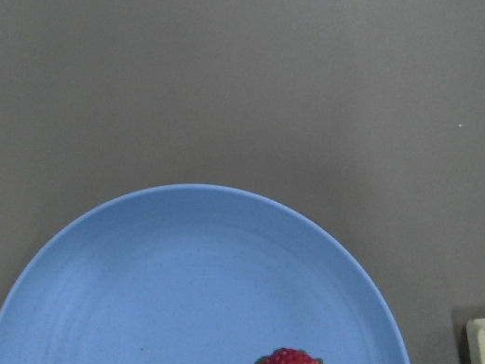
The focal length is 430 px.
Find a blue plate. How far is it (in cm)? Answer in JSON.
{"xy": [158, 295], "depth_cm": 25.2}
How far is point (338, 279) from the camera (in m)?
0.233
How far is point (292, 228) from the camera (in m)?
0.234
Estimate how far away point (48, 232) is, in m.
0.265
